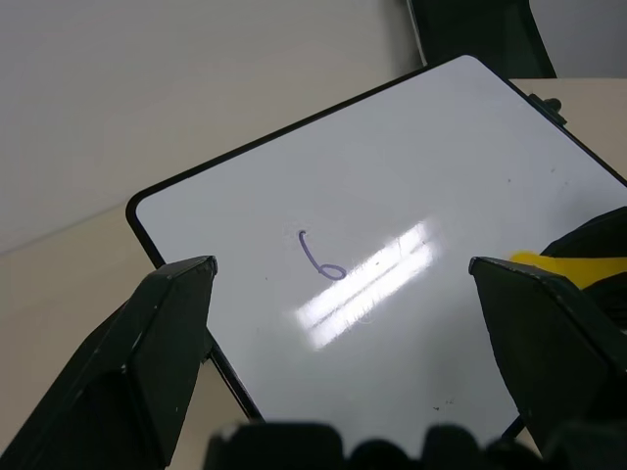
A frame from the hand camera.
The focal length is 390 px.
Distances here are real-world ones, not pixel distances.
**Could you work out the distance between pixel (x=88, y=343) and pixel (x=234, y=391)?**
roughly 11.7 centimeters

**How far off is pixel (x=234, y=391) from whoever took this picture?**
roughly 16.8 centimeters

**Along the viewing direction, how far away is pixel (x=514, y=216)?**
roughly 23.3 centimeters

